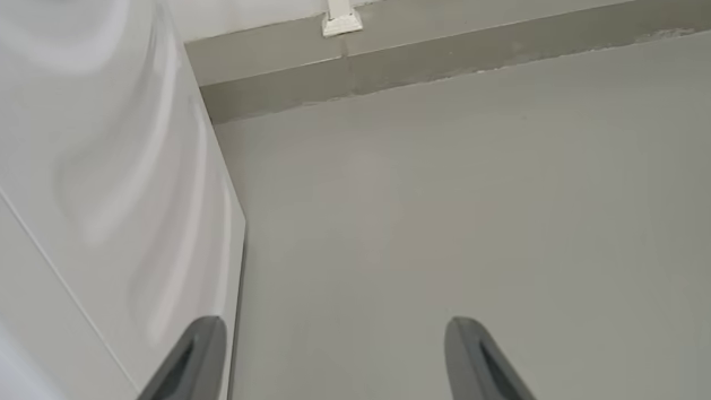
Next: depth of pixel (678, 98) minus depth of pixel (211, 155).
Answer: 0.212 m
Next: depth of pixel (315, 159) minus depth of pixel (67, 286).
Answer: 0.612 m
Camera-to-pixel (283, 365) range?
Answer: 0.563 m
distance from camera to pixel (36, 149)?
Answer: 0.286 m
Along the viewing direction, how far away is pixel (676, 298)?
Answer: 0.567 m
